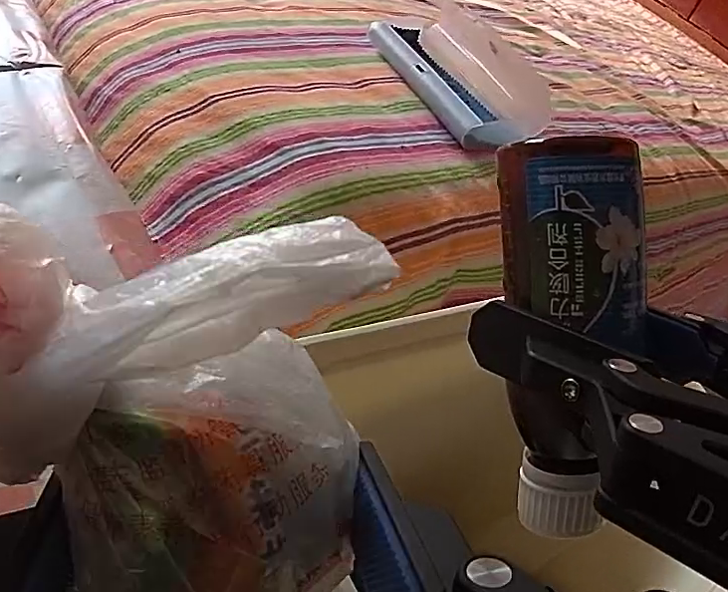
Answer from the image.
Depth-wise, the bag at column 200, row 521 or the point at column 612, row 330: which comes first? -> The bag at column 200, row 521.
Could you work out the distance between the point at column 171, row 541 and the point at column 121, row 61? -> 37.8 cm.
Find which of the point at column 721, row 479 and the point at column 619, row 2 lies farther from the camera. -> The point at column 619, row 2.
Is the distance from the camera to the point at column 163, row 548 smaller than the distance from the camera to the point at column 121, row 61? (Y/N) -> Y.
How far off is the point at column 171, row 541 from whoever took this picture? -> 8.2 cm.
